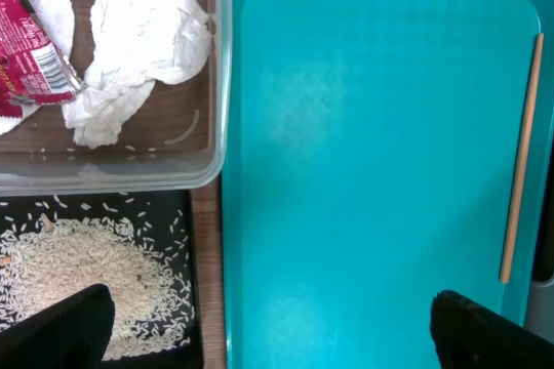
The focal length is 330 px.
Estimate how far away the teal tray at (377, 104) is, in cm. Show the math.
True size ≈ 30.3 cm
Edges: (223, 184), (544, 184)
Apparent size = 544 − 223 = 321 px
Distance from the camera = focal length × true size / apparent size = 330 × 30.3 / 321 = 31.1 cm
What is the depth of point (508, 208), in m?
0.33
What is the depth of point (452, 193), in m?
0.32
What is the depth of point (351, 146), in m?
0.30
